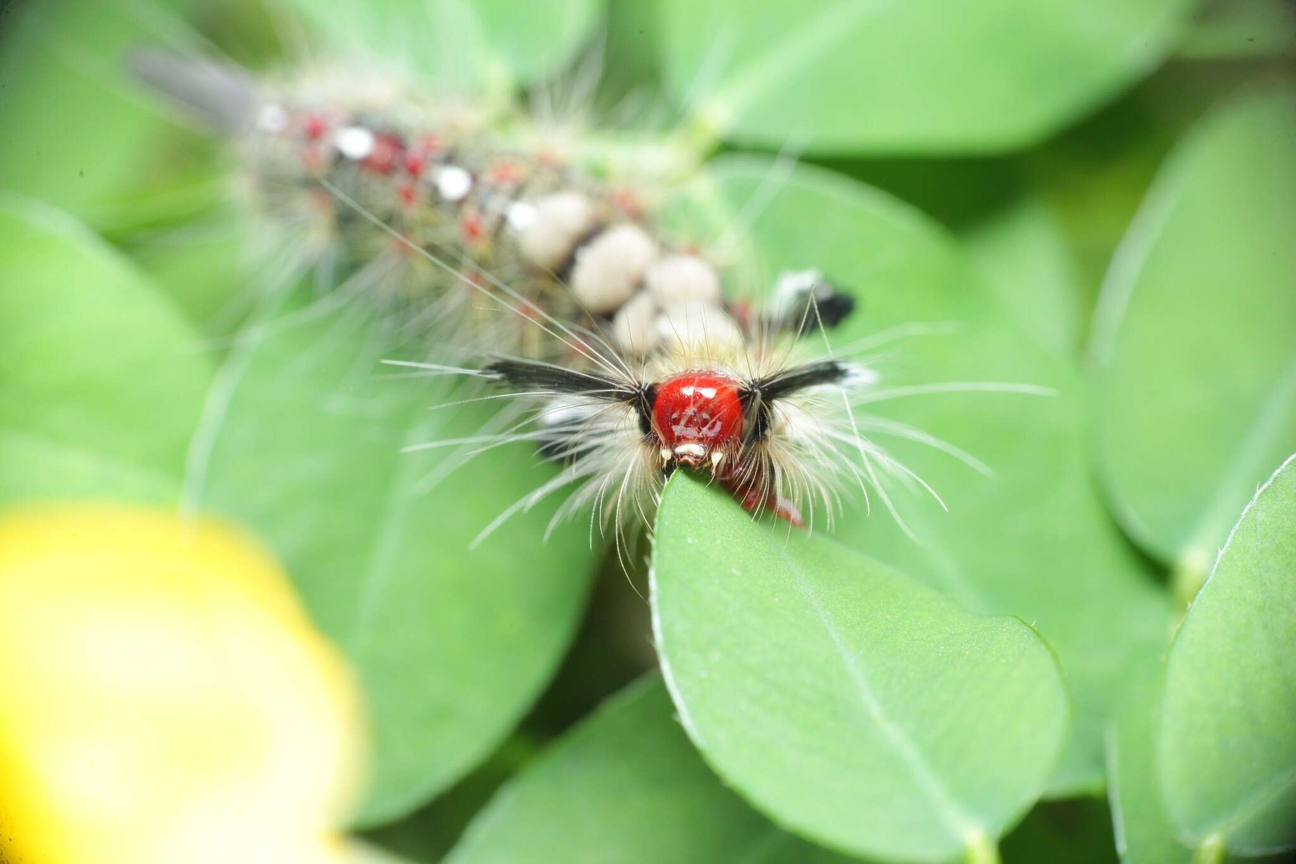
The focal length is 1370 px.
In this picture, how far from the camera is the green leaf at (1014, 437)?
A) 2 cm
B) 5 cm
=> B
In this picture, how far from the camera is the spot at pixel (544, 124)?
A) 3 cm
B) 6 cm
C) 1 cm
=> B
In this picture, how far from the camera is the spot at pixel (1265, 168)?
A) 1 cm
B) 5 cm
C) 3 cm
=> B
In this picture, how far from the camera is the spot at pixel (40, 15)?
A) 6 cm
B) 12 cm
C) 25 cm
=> A
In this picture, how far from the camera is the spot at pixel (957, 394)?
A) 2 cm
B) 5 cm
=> B
